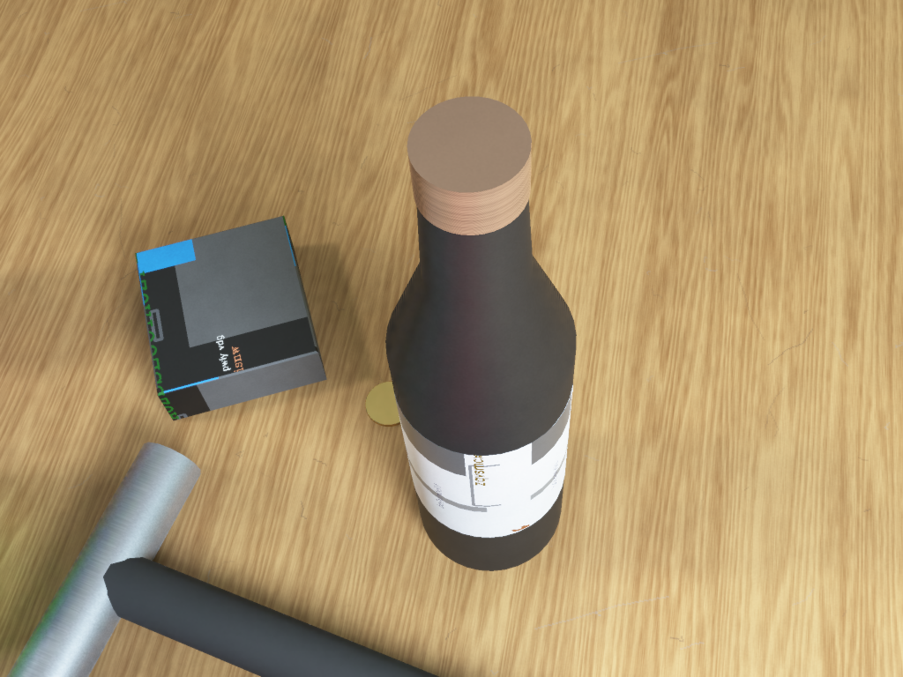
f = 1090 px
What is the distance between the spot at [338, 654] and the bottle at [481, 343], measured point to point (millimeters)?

162mm

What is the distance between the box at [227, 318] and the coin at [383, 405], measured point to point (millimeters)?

79mm

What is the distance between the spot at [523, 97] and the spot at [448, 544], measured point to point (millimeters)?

255mm

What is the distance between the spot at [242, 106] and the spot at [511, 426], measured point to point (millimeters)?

319mm

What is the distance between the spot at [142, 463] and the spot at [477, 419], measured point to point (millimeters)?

186mm

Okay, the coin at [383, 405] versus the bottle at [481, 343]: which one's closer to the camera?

The bottle

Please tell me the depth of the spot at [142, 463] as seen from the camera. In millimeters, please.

452mm

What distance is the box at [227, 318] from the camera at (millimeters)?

484mm

